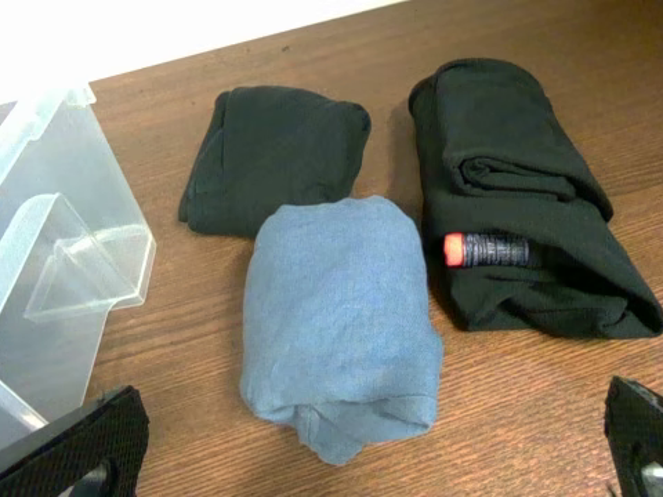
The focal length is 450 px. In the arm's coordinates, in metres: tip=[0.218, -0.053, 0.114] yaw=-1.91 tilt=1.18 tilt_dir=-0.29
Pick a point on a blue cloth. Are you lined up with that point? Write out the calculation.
Blue cloth: pixel (341, 359)
Spot straight below the gripper: below the image
Gap right in the image ~ -0.015 m
Gap up in the image ~ 0.052 m
Image right, in the arm's axes = (cos(yaw), sin(yaw)) = (cos(-1.91), sin(-1.91)) = (-0.333, -0.943)
Image up, in the arm's axes = (-sin(yaw), cos(yaw)) = (0.943, -0.333)
Move = gap right * image right + gap up * image up = -0.015 * (-0.333, -0.943) + 0.052 * (0.943, -0.333) = (0.054, -0.003) m
Goal = tip + move = (0.218, -0.053) + (0.054, -0.003) = (0.272, -0.056) m
Distance to move = sqrt(0.054**2 + (-0.003)**2) = 0.054 m
Lined up (within 0.02 m)? 0.054 >= 0.02, so no
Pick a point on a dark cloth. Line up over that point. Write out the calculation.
Dark cloth: pixel (510, 184)
Spot straight below the gripper: below the image
Gap right in the image ~ 0.078 m
Gap up in the image ~ 0.163 m
Image right, in the arm's axes = (cos(yaw), sin(yaw)) = (cos(-1.91), sin(-1.91)) = (-0.333, -0.943)
Image up, in the arm's axes = (-sin(yaw), cos(yaw)) = (0.943, -0.333)
Move = gap right * image right + gap up * image up = 0.078 * (-0.333, -0.943) + 0.163 * (0.943, -0.333) = (0.128, -0.128) m
Goal = tip + move = (0.218, -0.053) + (0.128, -0.128) = (0.346, -0.181) m
Distance to move = sqrt(0.128**2 + (-0.128)**2) = 0.181 m
Already lined up (within 0.02 m)? 0.181 >= 0.02, so no
